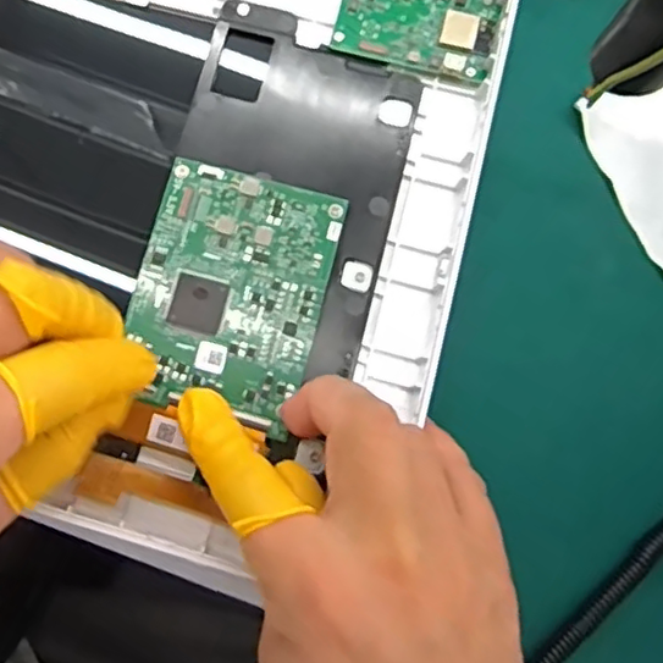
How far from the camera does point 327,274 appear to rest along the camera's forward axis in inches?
11.00

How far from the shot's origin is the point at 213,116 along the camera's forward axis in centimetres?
28.6

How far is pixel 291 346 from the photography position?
274 millimetres

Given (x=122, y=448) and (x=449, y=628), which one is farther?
(x=122, y=448)

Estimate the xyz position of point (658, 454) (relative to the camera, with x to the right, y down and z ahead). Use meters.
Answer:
(0.122, 0.046, 0.310)

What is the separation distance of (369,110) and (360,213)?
43 millimetres

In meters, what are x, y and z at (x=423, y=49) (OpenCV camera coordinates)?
(0.036, -0.116, 0.302)

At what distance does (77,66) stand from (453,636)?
1.116 m

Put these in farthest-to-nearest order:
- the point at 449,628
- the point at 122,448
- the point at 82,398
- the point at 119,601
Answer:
the point at 119,601 > the point at 122,448 > the point at 449,628 > the point at 82,398

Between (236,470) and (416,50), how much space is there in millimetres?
184

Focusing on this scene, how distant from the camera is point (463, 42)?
0.304m

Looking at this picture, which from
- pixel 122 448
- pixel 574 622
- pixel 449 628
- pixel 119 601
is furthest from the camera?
pixel 119 601

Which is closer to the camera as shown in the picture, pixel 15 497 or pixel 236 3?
pixel 15 497

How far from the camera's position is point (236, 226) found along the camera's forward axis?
0.277 m

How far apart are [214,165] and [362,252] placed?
0.067m

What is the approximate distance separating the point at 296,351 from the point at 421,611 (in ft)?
0.323

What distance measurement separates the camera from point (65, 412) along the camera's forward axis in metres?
0.193

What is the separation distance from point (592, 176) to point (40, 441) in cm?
24.2

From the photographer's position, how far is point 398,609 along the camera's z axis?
0.211m

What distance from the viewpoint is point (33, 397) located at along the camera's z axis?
18.1 cm

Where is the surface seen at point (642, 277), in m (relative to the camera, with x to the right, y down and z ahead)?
(0.122, -0.023, 0.319)

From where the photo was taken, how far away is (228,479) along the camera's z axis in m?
0.233

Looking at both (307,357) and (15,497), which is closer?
(15,497)
